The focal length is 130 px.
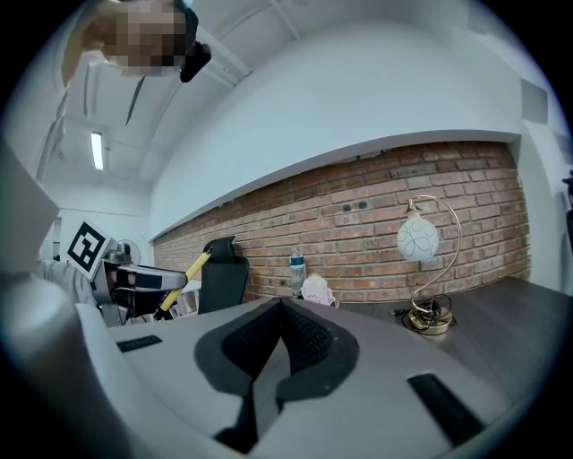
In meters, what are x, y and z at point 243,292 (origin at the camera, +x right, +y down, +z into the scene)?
(-0.228, 0.336, 0.696)

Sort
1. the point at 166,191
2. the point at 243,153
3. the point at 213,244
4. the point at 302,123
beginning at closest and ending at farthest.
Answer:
1. the point at 302,123
2. the point at 243,153
3. the point at 213,244
4. the point at 166,191

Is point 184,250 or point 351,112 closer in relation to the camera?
point 351,112

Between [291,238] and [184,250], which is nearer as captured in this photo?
[291,238]

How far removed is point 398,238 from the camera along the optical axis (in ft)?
1.130

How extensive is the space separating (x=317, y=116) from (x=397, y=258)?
29.34 inches

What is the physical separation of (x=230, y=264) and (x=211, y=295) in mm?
268

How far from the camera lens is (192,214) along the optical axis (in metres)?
1.130

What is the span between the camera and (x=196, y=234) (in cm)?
127.8

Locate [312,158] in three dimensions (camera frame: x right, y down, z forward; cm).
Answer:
(12.2, -32.3, 54.3)

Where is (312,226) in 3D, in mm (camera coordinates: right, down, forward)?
(144, -28, 668)

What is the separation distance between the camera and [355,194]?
56.8cm

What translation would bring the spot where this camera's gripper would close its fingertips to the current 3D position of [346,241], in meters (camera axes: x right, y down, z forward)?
(0.289, -0.009, 0.477)

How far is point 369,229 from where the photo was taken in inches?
21.07

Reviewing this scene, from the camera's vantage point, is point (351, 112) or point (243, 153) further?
point (243, 153)

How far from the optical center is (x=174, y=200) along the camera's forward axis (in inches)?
55.13

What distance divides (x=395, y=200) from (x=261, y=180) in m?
0.659

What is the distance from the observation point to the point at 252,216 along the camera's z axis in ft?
2.867

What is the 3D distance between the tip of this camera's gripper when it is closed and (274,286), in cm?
71.0

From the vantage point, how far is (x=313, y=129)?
0.533m

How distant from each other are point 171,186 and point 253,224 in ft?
5.424

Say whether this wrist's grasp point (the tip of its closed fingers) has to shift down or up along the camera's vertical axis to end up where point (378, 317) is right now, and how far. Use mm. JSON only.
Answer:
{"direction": "down", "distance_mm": 258}

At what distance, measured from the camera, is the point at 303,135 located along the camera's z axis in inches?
21.91

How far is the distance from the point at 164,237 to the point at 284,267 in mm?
2573

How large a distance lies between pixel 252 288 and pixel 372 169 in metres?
0.965

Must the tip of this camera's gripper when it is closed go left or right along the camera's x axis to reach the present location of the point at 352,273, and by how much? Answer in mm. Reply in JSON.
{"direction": "right", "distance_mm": 315}

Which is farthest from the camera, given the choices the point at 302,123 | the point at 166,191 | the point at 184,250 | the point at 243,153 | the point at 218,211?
the point at 166,191
